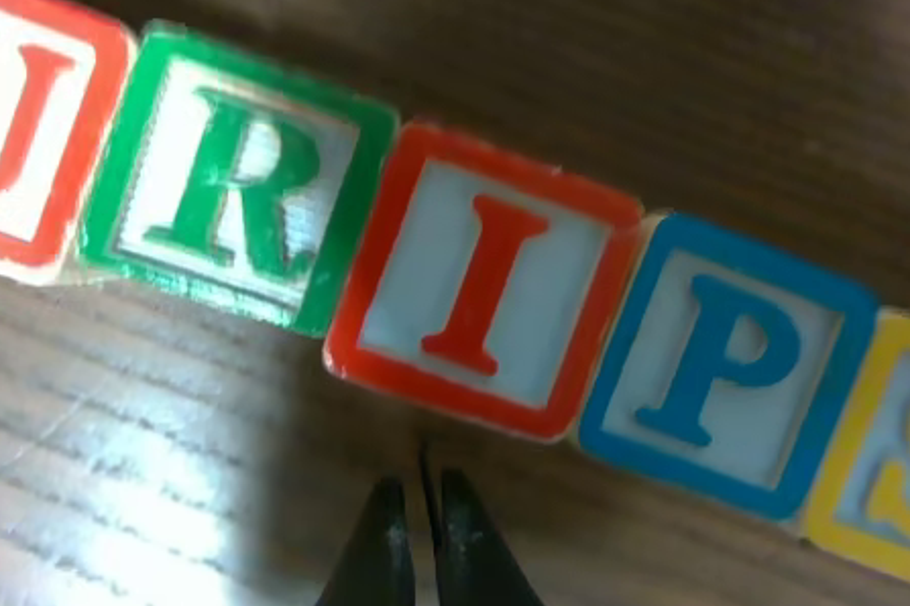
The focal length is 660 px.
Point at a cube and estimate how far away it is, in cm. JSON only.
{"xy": [235, 190], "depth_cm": 7.3}
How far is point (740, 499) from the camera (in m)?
0.078
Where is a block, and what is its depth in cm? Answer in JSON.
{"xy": [497, 247], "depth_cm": 7.5}
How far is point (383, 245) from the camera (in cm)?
7.4
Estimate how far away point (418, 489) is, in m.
0.107
